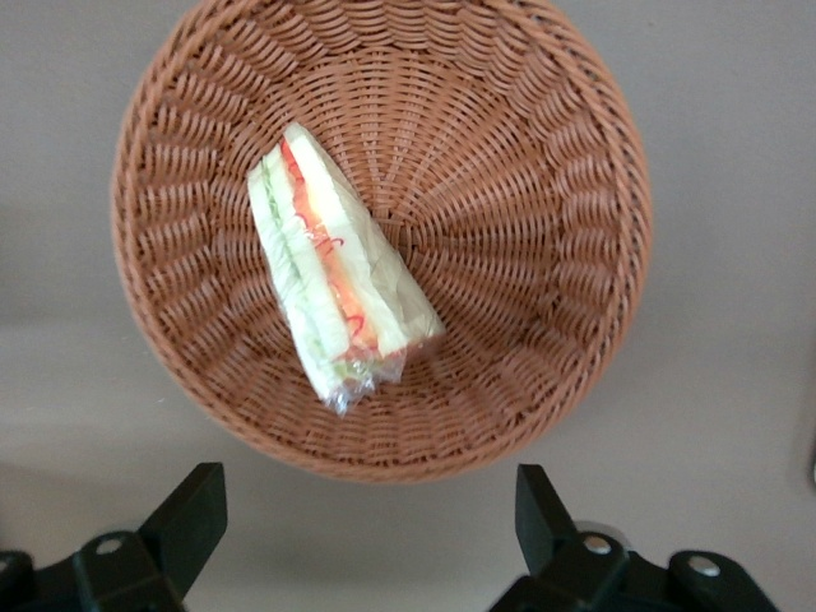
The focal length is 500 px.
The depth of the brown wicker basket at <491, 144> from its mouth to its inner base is 4.7 cm.
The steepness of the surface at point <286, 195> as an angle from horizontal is 37 deg.
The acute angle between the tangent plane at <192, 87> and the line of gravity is 31 deg.
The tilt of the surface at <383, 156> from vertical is 88 deg.
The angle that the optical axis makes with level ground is 73 deg.
